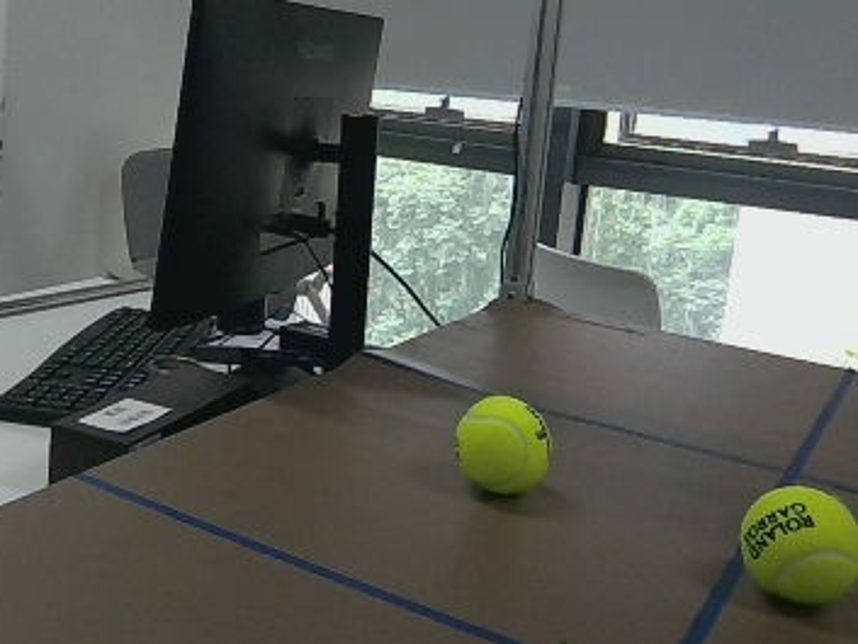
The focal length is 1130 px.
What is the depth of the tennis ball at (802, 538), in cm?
65.4
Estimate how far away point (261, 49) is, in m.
1.13
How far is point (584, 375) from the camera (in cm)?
112.1
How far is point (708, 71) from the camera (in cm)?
247.0
